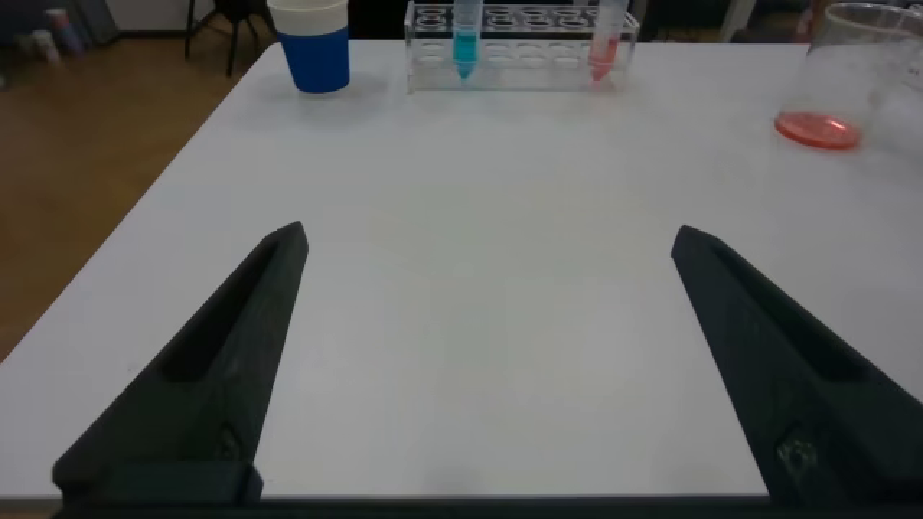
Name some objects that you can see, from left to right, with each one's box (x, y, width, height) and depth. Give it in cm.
- blue and white cup: [267, 0, 83, 94]; 44.1 cm
- plastic centrifuge tube: [453, 0, 30, 81]; 47.6 cm
- plastic centrifuge tube: [588, 0, 41, 81]; 46.6 cm
- glass beaker: [774, 3, 149, 147]; 36.9 cm

